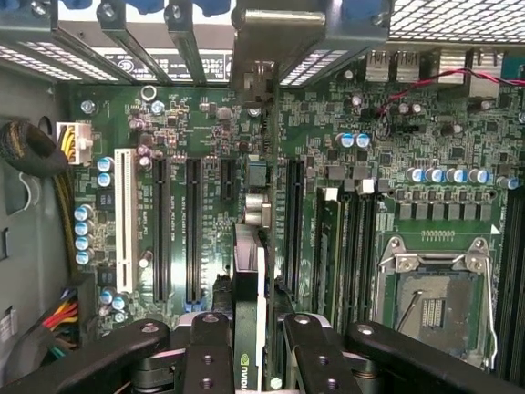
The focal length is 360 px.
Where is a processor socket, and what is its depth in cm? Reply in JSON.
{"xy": [434, 299], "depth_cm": 23.3}
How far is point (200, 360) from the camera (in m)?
0.083
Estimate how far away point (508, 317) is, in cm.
23.5
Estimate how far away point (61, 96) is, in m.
0.213
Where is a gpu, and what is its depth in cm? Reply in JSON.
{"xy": [250, 321], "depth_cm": 12.6}
